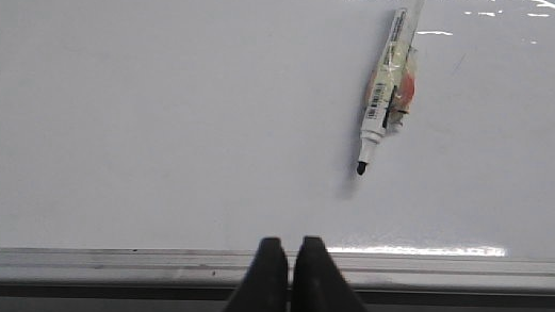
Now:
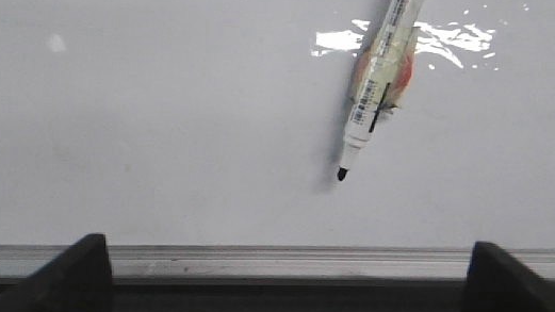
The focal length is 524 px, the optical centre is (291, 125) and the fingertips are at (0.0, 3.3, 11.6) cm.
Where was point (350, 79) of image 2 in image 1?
[362, 96]
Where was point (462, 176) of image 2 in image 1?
[472, 184]
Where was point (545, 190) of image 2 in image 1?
[553, 198]
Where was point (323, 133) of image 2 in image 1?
[342, 144]
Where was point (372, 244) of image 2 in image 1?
[394, 251]
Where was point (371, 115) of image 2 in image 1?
[382, 111]
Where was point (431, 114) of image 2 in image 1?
[437, 128]
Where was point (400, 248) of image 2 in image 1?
[422, 255]
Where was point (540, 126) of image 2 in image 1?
[536, 140]
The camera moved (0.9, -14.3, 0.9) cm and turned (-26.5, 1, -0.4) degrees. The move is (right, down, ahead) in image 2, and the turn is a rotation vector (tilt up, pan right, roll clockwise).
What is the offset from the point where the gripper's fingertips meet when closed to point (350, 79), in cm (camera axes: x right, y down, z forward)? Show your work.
In image 1: (362, 96)
Lens distortion: small
With the camera's turn undone = (362, 96) rotated by (26.5, -1, 0.4) degrees = (364, -172)
Shift in y = -172 − 79 = -251 px
Pixels from centre = -172 − 125 = -297 px
Depth = (focal length × move down − pixels from centre × move ahead) ÷ shift = (524 × (-14.3) − (-297) × 0.9) ÷ (-251) = (-7493.2 − (-267.3)) ÷ (-251) = -7225.9 ÷ (-251) = 28.8 cm
Right of the camera = (x − centre x) × depth ÷ focal length = (350 − 291) × 28.8 ÷ 524 = 3.2 cm
Down from the camera = (y − centre y) × depth ÷ focal length = (79 − 125) × 28.8 ÷ 524 = -2.5 cm
From the fingertips = (right, down, depth) − fingertips = (3.2, -2.5, 28.8) − (0.0, 3.3, 11.6) = (3.2, -5.8, 17.2) cm
Would the fingertips close on that exact spot? no
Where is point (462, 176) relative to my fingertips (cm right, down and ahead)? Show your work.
In image 1: (472, 184)
Lens distortion: small
With the camera's turn undone = (472, 184) rotated by (26.5, -1, 0.4) degrees = (472, -65)
Shift in y = -65 − 176 = -241 px
Pixels from centre = -65 − 125 = -190 px
Depth = (focal length × move down − pixels from centre × move ahead) ÷ shift = (524 × (-14.3) − (-190) × 0.9) ÷ (-241) = (-7493.2 − (-171)) ÷ (-241) = -7322.2 ÷ (-241) = 30.4 cm
Right of the camera = (x − centre x) × depth ÷ focal length = (462 − 291) × 30.4 ÷ 524 = 9.9 cm
Down from the camera = (y − centre y) × depth ÷ focal length = (176 − 125) × 30.4 ÷ 524 = 3.0 cm
From the fingertips = (right, down, depth) − fingertips = (9.9, 3.0, 30.4) − (0.0, 3.3, 11.6) = (9.9, -0.3, 18.8) cm
Would the fingertips close on that exact spot? no
